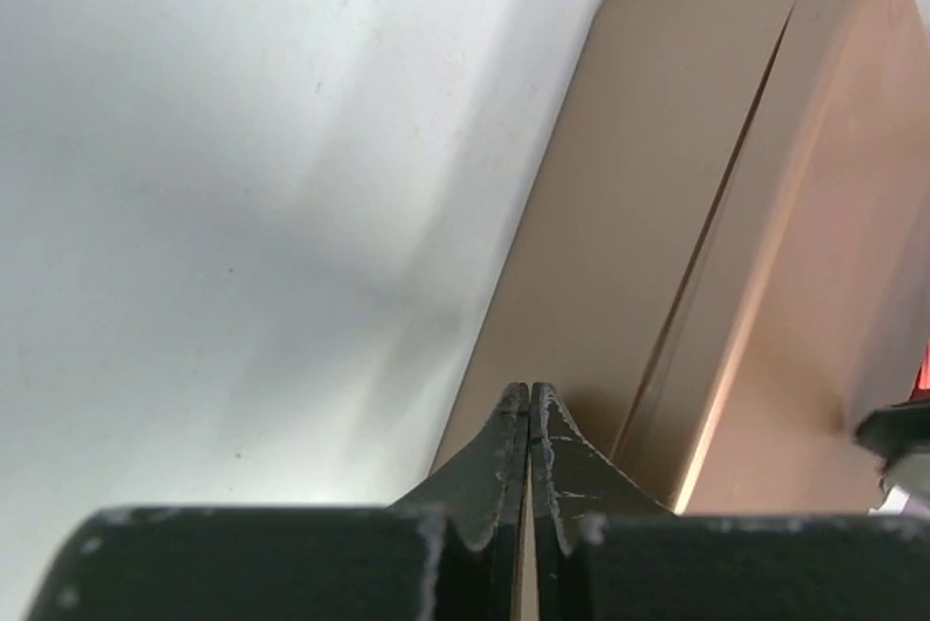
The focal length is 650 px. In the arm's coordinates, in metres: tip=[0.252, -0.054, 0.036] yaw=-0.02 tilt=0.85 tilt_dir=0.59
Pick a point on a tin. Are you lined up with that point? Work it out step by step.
Tin: at (646, 232)
Going straight down, the gripper lands at: (453, 354)
Gap right in the picture: about 0.026 m
Gap up in the picture: about 0.036 m
Picture right, in the arm's axes = (cos(yaw), sin(yaw)) = (cos(-0.02), sin(-0.02)) = (1.000, -0.020)
Picture up, in the arm's axes = (-sin(yaw), cos(yaw)) = (0.020, 1.000)
Move = gap right * picture right + gap up * picture up = 0.026 * (1.000, -0.020) + 0.036 * (0.020, 1.000) = (0.027, 0.035) m
New position = tip + move = (0.252, -0.054) + (0.027, 0.035) = (0.279, -0.019) m
Length of the move = sqrt(0.027^2 + 0.035^2) = 0.044 m
Lined up (within 0.02 m)? 0.044 >= 0.02, so no
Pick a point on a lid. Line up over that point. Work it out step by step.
Lid: at (844, 249)
Going straight down, the gripper lands at: (453, 354)
Gap right in the picture: about 0.070 m
Gap up in the picture: about 0.028 m
Picture right, in the arm's axes = (cos(yaw), sin(yaw)) = (cos(-0.02), sin(-0.02)) = (1.000, -0.020)
Picture up, in the arm's axes = (-sin(yaw), cos(yaw)) = (0.020, 1.000)
Move = gap right * picture right + gap up * picture up = 0.070 * (1.000, -0.020) + 0.028 * (0.020, 1.000) = (0.071, 0.027) m
New position = tip + move = (0.252, -0.054) + (0.071, 0.027) = (0.323, -0.027) m
Length of the move = sqrt(0.071^2 + 0.027^2) = 0.076 m
Lined up before moving (within 0.02 m)? 0.076 >= 0.02, so no
